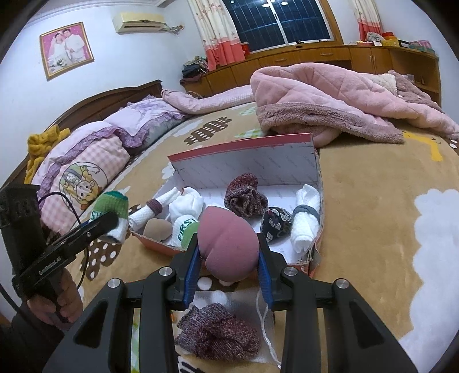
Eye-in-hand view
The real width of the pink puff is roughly 3.5 centimeters.
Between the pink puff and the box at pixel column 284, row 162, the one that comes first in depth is the pink puff.
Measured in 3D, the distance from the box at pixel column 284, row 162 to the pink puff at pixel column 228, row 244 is 19.1 centimeters.
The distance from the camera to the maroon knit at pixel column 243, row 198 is 23.2 centimeters.
